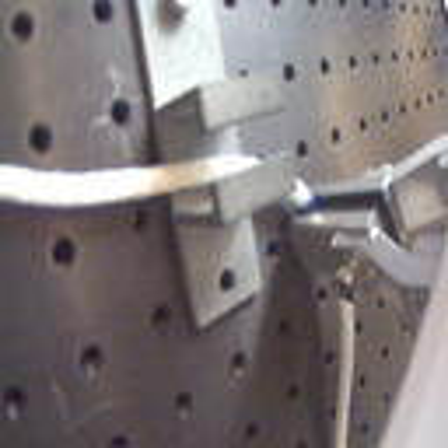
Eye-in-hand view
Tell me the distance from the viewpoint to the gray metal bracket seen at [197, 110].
0.089 meters
